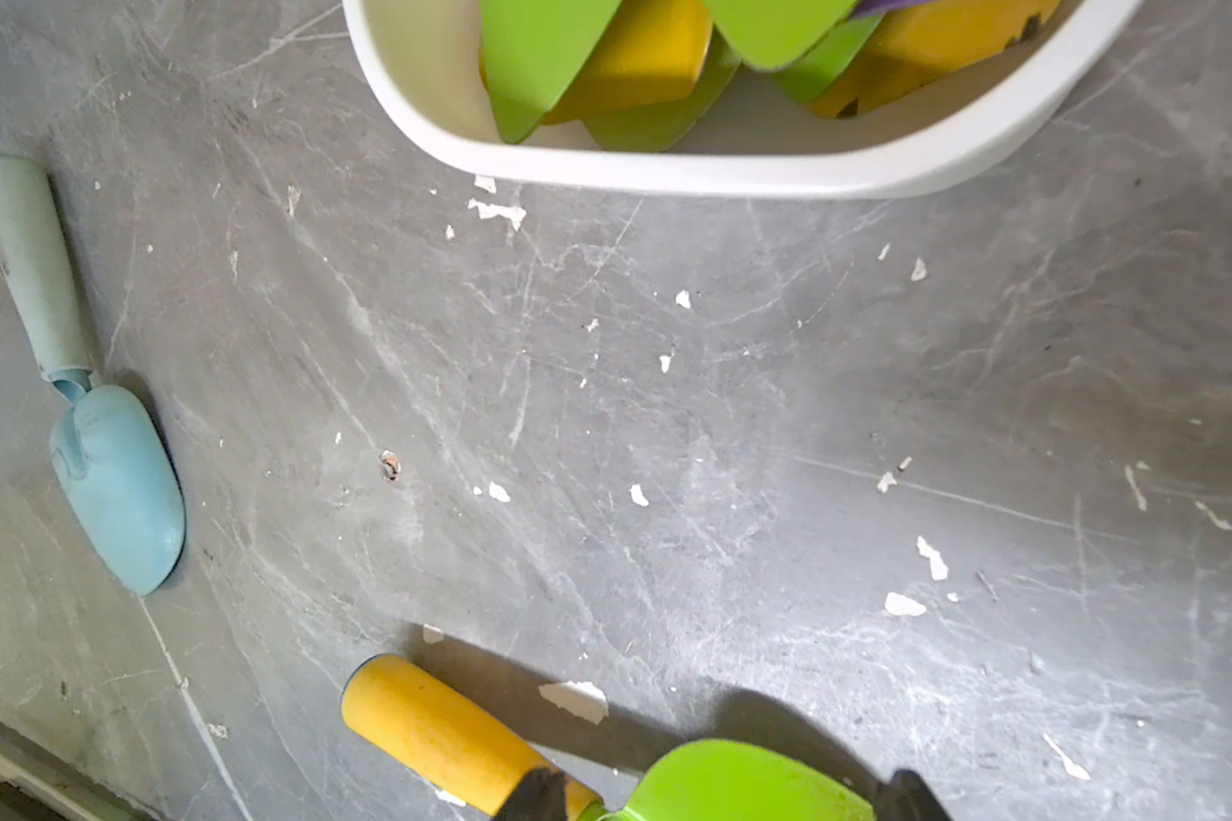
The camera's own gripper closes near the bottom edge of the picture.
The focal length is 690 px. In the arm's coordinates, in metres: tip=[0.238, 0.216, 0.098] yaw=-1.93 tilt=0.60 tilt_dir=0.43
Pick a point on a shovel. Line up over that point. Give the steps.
Shovel: at (110, 457)
Where the gripper would land: (866, 606)
Offset right in the picture ≈ -0.329 m
Offset up in the picture ≈ 0.023 m
Picture right, in the arm's axes = (cos(yaw), sin(yaw)) = (cos(-1.93), sin(-1.93)) = (-0.352, -0.936)
Picture up, in the arm's axes = (-sin(yaw), cos(yaw)) = (0.936, -0.352)
Move = offset right × picture right + offset up × picture up = -0.329 × (-0.352, -0.936) + 0.023 × (0.936, -0.352) = (0.137, 0.300) m
New position = tip + move = (0.238, 0.216) + (0.137, 0.300) = (0.375, 0.516) m
Distance to move = √(0.137² + 0.300²) = 0.330 m
Lined up to begin with (within 0.02 m)? 0.330 ≥ 0.02, so no
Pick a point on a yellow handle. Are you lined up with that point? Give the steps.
Yellow handle: at (440, 736)
Where the gripper would land: (866, 606)
Offset right in the picture ≈ -0.124 m
Offset up in the picture ≈ -0.048 m
Picture right, in the arm's axes = (cos(yaw), sin(yaw)) = (cos(-1.93), sin(-1.93)) = (-0.352, -0.936)
Picture up, in the arm's axes = (-sin(yaw), cos(yaw)) = (0.936, -0.352)
Move = offset right × picture right + offset up × picture up = -0.124 × (-0.352, -0.936) + (-0.048) × (0.936, -0.352) = (-0.001, 0.133) m
New position = tip + move = (0.238, 0.216) + (-0.001, 0.133) = (0.237, 0.349) m
Distance to move = √((-0.001)² + 0.133²) = 0.133 m
Lined up (within 0.02 m)? 0.133 ≥ 0.02, so no
